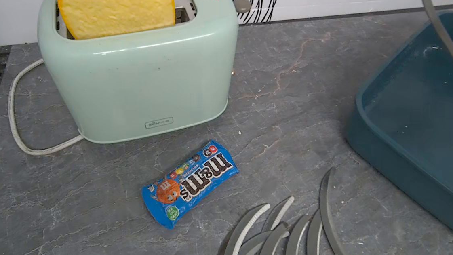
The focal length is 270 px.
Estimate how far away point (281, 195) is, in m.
0.367
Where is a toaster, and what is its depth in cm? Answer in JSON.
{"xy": [145, 83], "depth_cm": 30.8}
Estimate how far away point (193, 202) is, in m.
0.344
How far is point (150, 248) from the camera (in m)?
0.327
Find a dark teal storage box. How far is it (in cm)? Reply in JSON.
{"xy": [422, 132], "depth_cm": 42.2}
